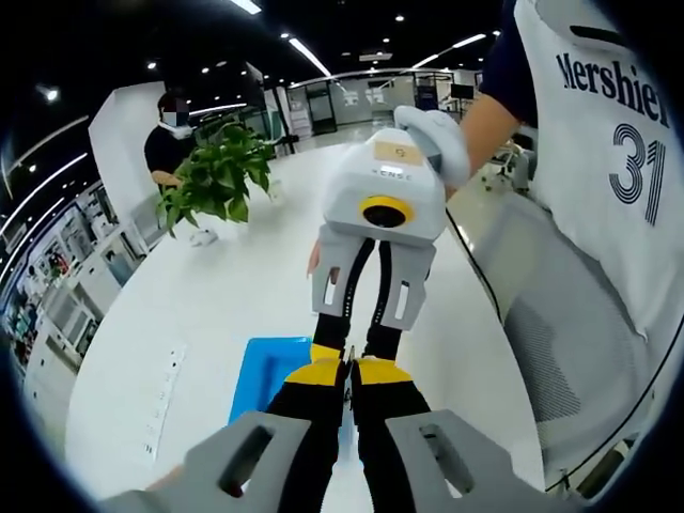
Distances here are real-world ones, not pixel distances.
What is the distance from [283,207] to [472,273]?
25.08 inches

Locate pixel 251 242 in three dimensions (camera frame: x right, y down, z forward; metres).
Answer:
(-0.274, -0.045, 0.619)

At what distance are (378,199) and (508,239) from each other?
35.2 centimetres

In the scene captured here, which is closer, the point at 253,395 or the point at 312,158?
the point at 253,395

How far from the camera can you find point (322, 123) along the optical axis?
18.524ft

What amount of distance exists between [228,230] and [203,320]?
40.6 cm

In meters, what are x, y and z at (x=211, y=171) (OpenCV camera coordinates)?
(-0.348, -0.223, 0.478)

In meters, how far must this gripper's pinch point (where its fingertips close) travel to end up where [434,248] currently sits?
0.10

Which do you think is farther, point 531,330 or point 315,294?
point 531,330

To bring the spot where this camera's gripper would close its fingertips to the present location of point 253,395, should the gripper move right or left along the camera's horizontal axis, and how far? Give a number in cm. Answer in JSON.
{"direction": "left", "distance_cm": 13.1}

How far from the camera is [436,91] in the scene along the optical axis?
4.50m

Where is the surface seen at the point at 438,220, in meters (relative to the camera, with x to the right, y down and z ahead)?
(0.050, -0.020, 0.113)

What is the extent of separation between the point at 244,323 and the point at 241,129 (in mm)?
531

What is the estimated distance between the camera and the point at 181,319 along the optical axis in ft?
1.35

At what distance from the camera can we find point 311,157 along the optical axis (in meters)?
1.35

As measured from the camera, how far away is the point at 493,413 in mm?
186

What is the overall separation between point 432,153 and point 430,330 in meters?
0.28

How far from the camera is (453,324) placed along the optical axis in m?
0.31

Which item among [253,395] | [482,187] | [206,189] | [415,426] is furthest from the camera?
[482,187]

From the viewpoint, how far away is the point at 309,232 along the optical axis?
596mm

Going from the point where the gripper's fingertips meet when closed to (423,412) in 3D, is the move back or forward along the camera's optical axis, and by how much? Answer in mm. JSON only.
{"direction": "back", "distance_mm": 57}

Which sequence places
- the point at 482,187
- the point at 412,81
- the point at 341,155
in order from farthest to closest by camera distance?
the point at 412,81 → the point at 482,187 → the point at 341,155

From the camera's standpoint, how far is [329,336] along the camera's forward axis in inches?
5.74

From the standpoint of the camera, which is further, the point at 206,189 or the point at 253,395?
the point at 206,189

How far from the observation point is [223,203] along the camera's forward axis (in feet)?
1.75

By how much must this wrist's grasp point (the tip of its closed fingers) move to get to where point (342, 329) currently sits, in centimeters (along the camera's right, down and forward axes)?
(-0.5, -1.0, 3.1)

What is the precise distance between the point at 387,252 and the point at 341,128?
6.59 meters
